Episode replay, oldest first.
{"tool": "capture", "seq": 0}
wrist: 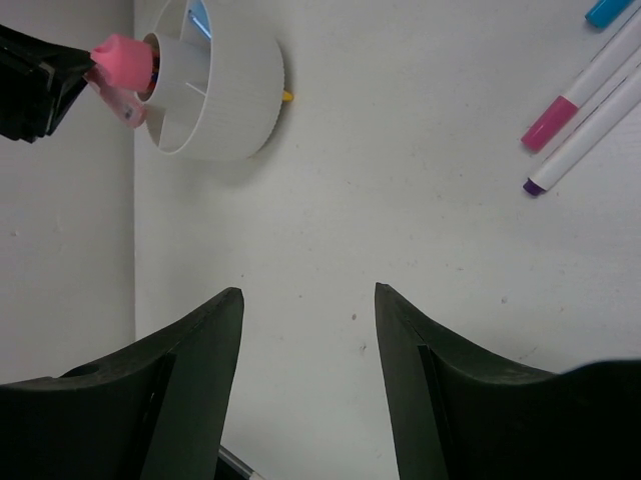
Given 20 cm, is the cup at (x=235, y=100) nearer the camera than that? No.
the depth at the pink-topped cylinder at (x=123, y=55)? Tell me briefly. It's about 32 cm away.
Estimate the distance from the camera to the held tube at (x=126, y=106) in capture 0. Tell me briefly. 37 cm from the camera.
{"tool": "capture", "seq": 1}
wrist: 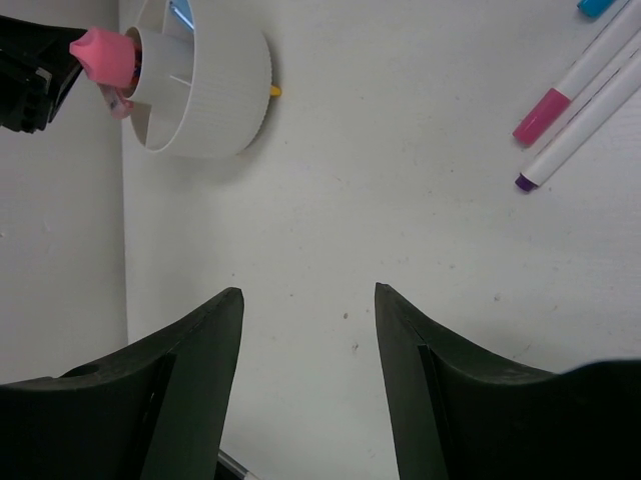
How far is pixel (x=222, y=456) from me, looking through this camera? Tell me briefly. It's roughly 48 cm from the lens.
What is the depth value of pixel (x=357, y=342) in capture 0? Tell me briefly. 34 cm or so.
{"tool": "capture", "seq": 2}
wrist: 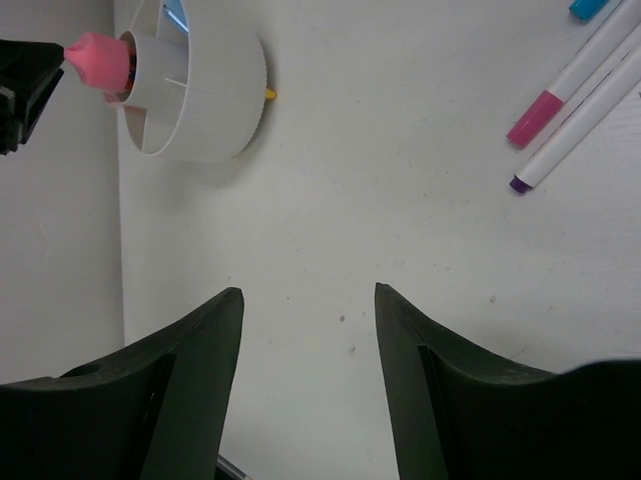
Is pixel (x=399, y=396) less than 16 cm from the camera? Yes.
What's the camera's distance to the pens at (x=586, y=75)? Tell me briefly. The depth is 20 cm.
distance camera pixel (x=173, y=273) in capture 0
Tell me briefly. I'd say 60 cm.
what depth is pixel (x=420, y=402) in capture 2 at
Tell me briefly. It's about 8 cm away.
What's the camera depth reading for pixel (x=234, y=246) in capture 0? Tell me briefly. Depth: 47 cm.
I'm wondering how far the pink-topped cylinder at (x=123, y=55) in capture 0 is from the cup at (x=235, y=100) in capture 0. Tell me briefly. That's roughly 10 cm.
